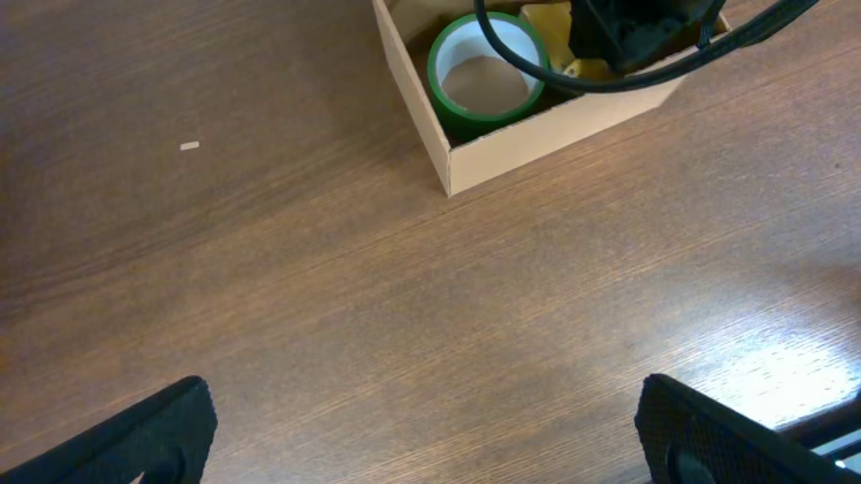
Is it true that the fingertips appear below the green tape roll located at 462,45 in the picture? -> yes
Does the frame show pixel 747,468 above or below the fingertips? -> below
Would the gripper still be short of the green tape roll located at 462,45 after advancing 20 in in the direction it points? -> no
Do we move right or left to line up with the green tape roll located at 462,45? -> right
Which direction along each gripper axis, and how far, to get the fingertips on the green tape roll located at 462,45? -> right by 0.9 in / up by 2.4 in / forward by 12.5 in
